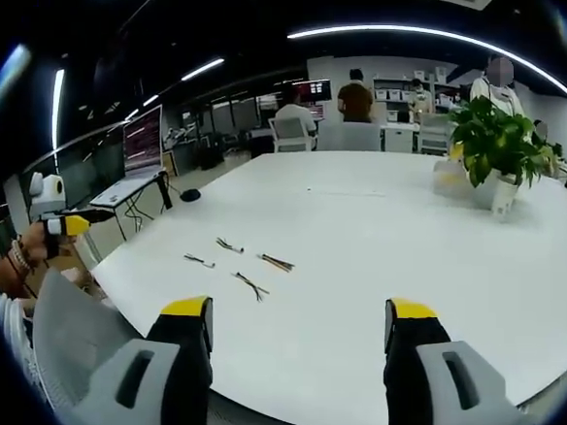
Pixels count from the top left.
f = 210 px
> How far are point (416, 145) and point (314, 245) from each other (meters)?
2.825
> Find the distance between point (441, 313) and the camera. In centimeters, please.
20.2
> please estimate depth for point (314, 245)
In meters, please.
0.406
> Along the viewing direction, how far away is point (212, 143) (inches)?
191.0
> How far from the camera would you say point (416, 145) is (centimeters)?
233.3
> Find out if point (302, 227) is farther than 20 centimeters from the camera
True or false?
True.
